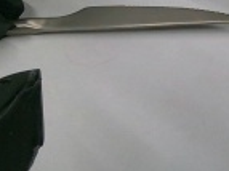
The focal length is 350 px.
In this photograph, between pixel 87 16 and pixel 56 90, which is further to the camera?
pixel 87 16

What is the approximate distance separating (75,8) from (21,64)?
2.06 inches

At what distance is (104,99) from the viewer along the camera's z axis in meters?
0.17

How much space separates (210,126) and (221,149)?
0.01 meters

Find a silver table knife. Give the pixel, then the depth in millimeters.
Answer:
[122, 18], 203 millimeters

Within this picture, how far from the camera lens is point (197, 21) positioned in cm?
18.6

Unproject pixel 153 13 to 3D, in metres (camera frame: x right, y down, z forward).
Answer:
(0.023, -0.042, 0.199)

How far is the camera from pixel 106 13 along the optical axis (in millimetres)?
209

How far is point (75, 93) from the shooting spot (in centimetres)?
18.0

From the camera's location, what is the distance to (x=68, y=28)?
0.685ft

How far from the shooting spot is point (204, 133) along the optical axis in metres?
0.15

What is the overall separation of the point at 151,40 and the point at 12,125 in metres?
0.13

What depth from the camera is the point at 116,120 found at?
0.537ft

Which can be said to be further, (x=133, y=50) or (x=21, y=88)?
(x=133, y=50)

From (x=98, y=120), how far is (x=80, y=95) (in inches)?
0.77

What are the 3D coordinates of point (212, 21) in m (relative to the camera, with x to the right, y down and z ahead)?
(0.053, -0.035, 0.183)

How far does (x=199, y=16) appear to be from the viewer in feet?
0.61

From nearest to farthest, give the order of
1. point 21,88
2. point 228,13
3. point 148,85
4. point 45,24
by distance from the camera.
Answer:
point 21,88
point 148,85
point 228,13
point 45,24
